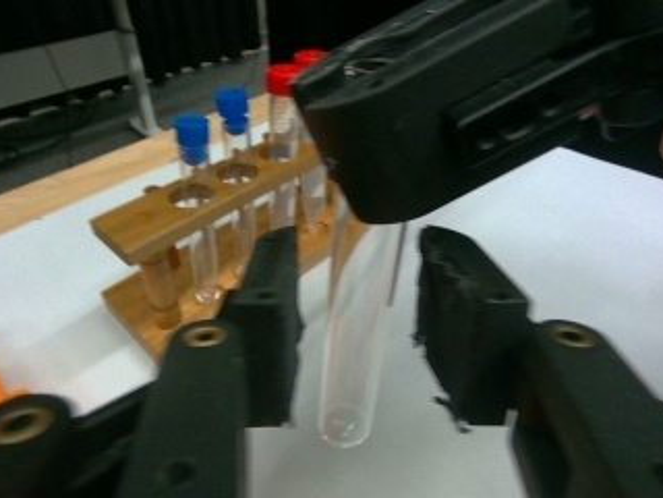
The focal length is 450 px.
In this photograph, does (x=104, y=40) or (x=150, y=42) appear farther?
(x=150, y=42)

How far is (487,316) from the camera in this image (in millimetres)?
73

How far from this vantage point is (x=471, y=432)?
223 mm

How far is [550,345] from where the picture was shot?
68 mm

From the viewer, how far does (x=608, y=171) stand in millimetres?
420

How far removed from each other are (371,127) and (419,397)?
0.199m

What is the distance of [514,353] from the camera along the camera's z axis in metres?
0.076

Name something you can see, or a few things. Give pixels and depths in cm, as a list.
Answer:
- wooden rack (150, 223): 20.6 cm

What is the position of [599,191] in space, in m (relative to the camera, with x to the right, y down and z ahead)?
(0.231, -0.049, 0.391)

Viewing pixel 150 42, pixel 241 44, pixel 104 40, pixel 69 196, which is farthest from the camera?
pixel 241 44

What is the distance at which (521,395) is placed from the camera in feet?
0.245

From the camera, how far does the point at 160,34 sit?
82.41 inches

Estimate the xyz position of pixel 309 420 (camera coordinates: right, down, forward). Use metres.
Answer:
(-0.011, 0.086, 0.226)

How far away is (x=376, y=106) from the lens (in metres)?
0.066

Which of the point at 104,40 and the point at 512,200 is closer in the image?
the point at 512,200

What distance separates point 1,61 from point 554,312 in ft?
5.562

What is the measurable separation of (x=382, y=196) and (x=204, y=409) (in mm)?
41
